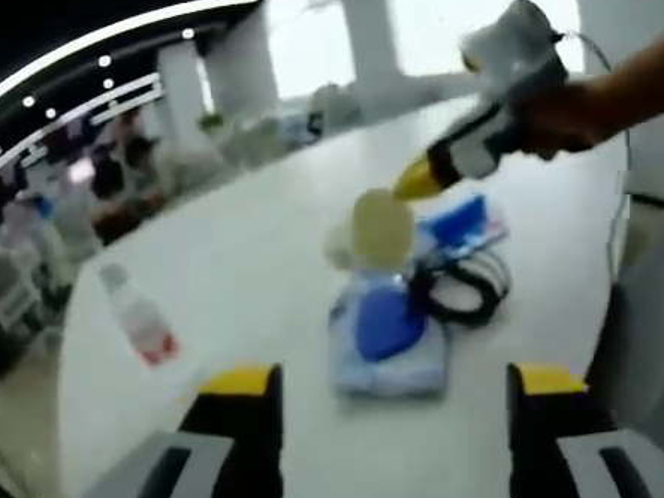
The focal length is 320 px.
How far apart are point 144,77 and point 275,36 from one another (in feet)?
9.05

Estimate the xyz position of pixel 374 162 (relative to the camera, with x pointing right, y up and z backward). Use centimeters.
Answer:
(12.4, 26.0, -92.4)

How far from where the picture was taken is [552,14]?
1392 millimetres

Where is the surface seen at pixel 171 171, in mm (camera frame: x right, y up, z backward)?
(-1223, 550, -2113)

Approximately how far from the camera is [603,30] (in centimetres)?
116.2

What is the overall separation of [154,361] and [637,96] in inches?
19.65

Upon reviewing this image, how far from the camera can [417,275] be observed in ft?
1.19

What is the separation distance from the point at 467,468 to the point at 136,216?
255.1 centimetres

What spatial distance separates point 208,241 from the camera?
707mm

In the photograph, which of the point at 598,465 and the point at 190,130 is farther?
the point at 190,130

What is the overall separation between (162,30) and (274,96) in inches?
98.09

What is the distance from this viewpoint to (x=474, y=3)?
1.80 meters

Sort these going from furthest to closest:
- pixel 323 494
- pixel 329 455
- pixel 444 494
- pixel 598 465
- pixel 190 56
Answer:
pixel 190 56 → pixel 329 455 → pixel 323 494 → pixel 444 494 → pixel 598 465

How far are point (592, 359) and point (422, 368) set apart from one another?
172 millimetres

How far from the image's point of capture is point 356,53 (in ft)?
9.89

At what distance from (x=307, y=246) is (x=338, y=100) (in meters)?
2.17

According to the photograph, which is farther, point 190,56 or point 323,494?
point 190,56

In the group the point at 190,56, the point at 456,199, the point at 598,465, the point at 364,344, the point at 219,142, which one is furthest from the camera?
the point at 190,56

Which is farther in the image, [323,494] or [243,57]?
[243,57]

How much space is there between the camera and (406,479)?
0.19 metres

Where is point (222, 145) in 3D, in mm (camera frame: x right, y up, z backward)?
(-1213, 1071, -3150)

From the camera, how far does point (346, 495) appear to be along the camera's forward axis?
194mm

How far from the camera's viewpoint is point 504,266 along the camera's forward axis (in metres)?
0.37
